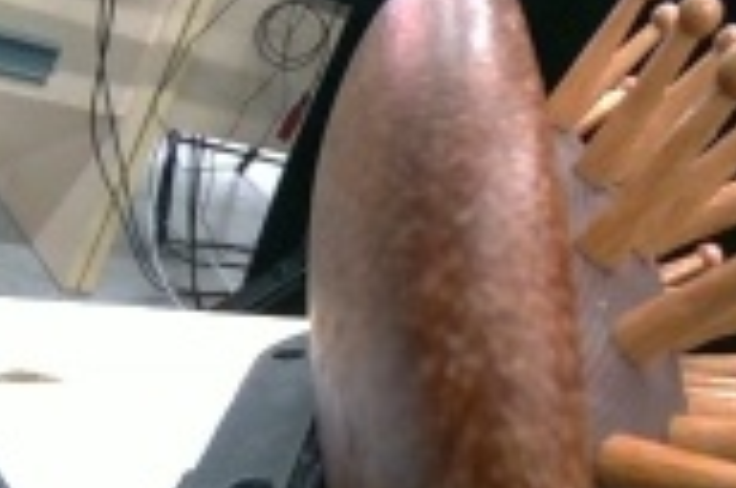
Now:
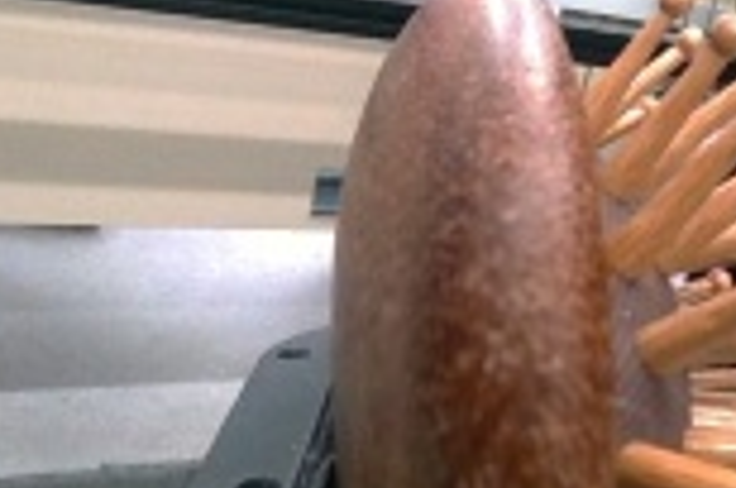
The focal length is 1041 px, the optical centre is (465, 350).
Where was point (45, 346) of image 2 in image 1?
out of view
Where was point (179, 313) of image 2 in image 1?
out of view
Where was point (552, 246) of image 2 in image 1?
moved
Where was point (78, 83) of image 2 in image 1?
out of view
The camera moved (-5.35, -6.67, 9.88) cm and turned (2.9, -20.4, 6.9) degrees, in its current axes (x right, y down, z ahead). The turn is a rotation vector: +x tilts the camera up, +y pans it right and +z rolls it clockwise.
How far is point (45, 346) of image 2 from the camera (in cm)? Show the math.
Same point in image 1: out of view, so can't triangulate
Depth by eye ≈ 160.6 cm
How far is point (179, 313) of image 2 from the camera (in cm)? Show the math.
Same point in image 1: out of view, so can't triangulate
Depth by eye ≈ 180.0 cm
